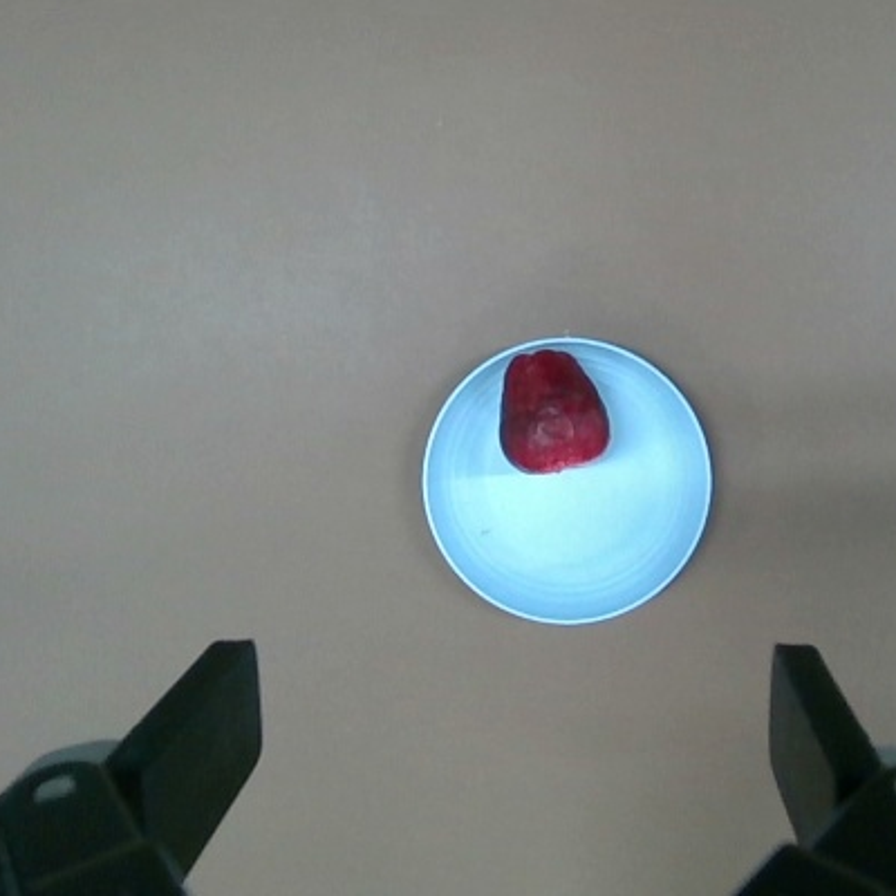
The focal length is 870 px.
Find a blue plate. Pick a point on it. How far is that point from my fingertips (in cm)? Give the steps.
Where the fingertips would meet: at (514, 696), depth ≈ 16.4 cm
Blue plate: at (585, 543), depth ≈ 61.7 cm
Ahead = object depth - fingertip depth = 61.7 - 16.4 = 45.3 cm
Right of the fingertips ≈ 2.2 cm
Down from the fingertips ≈ 6.2 cm
Distance = sqrt(ahead^2 + right^2 + down^2) = sqrt(45.3^2 + 2.2^2 + 6.2^2) = 45.8 cm
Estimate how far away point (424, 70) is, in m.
0.610
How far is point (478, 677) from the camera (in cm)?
63.0
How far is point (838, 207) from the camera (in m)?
0.613
